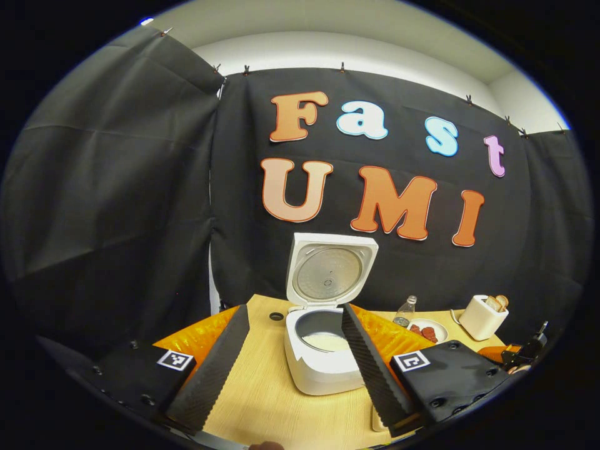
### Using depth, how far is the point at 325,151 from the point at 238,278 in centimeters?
approximately 84.7 cm

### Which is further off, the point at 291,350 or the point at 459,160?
the point at 459,160

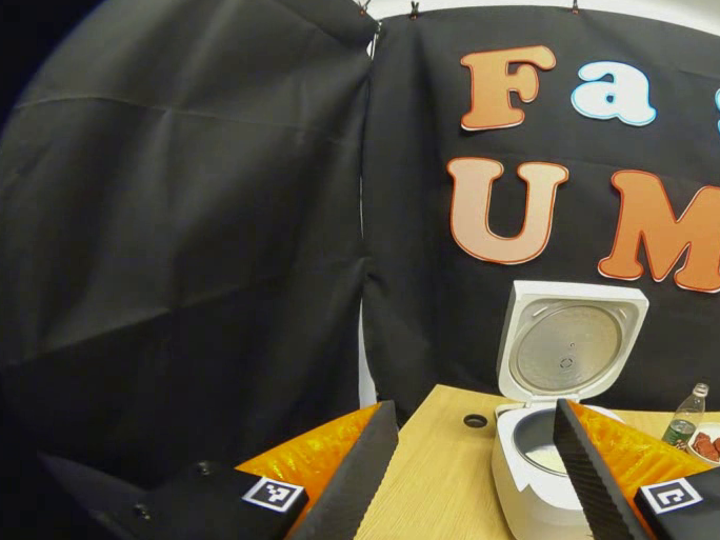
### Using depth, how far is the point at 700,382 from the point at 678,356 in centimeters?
approximately 13.8 cm

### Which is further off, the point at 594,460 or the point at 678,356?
the point at 678,356

